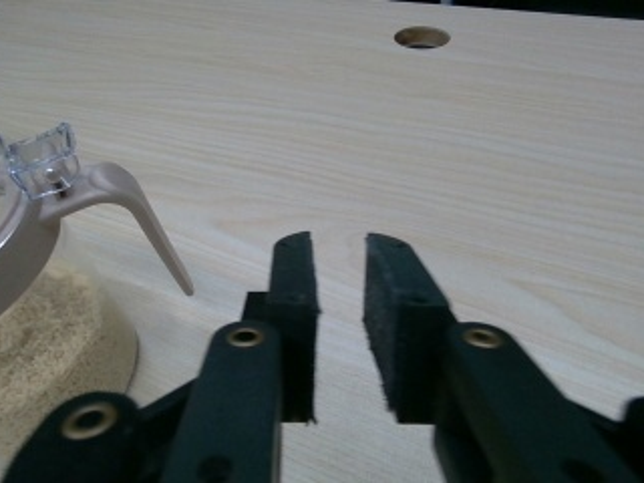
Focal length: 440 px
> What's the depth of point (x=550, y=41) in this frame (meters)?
0.386 meters
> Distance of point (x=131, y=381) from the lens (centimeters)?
18.4 centimeters
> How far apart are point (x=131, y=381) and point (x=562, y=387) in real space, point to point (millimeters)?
178 millimeters
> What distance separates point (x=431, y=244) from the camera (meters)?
0.232 meters
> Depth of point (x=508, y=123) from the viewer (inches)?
12.0 inches
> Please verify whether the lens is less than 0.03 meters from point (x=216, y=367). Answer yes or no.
No
